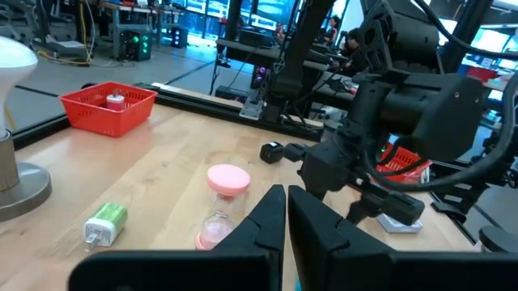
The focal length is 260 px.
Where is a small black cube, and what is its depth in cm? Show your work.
Location: (272, 149)
Edge pixels: (269, 163), (274, 141)
Size in pixels = sqrt((274 - 269)^2 + (163 - 141)^2) = 23 px
Physical size: about 4.5 cm
Distance from the camera = focal length * physical size / size in pixels = 260 * 4.5 / 23 = 50.9 cm
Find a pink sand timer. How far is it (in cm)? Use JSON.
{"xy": [227, 177], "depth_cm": 26.5}
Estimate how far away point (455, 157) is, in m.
0.230
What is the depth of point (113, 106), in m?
0.545
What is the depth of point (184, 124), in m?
0.595
